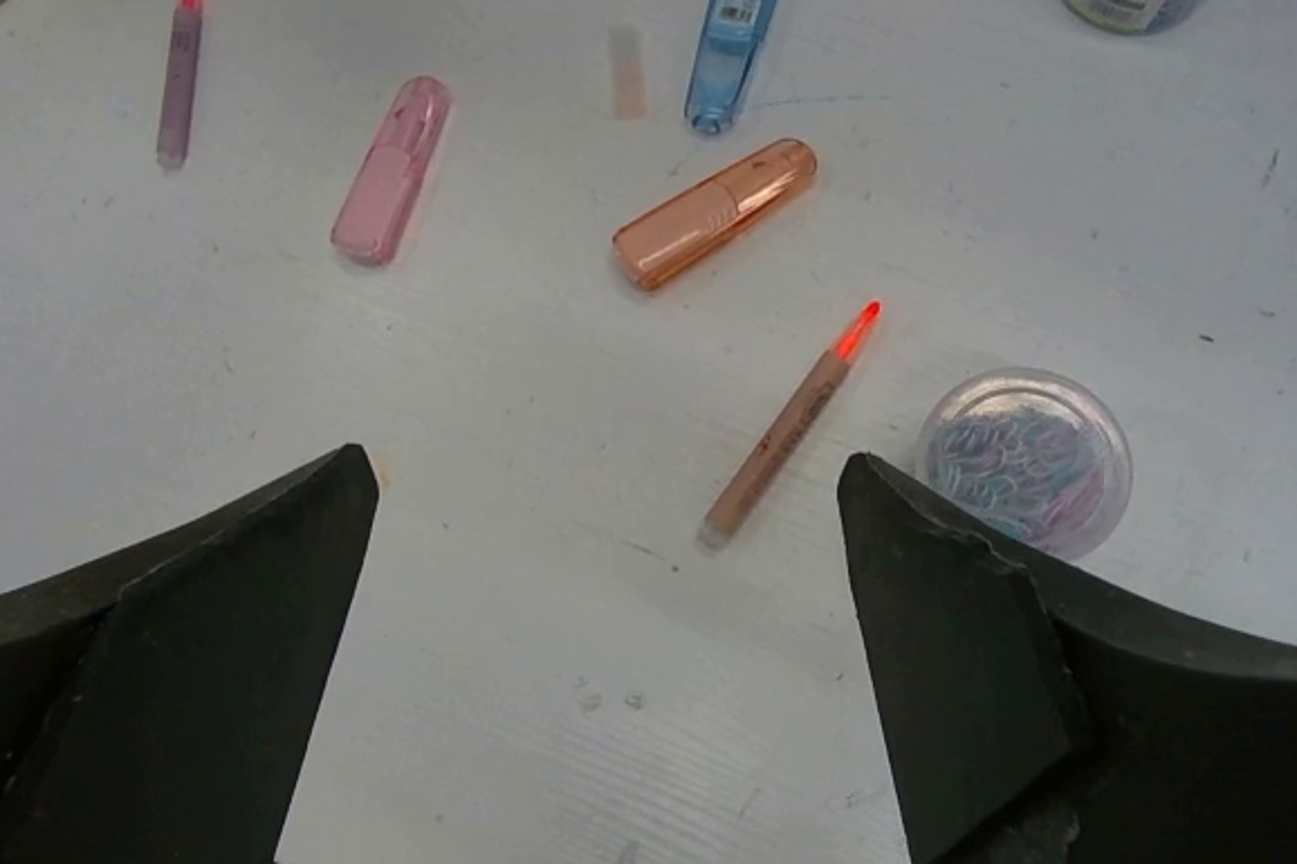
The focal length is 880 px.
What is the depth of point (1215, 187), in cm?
31.3
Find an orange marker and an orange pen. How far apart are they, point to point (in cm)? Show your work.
Orange marker: at (712, 216), depth ≈ 33.5 cm
Orange pen: at (788, 427), depth ≈ 31.4 cm
Gap in the image plane ≈ 8.3 cm
Depth gap = 33.5 - 31.4 = 2.1 cm
Total distance = sqrt(gap in the image plane^2 + depth gap^2) = sqrt(8.3^2 + 2.1^2) = 8.6 cm
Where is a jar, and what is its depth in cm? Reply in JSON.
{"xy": [1024, 463], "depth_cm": 25.5}
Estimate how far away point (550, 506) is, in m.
0.332
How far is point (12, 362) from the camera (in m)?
0.396
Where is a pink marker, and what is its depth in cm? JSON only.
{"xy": [391, 169], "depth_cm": 36.9}
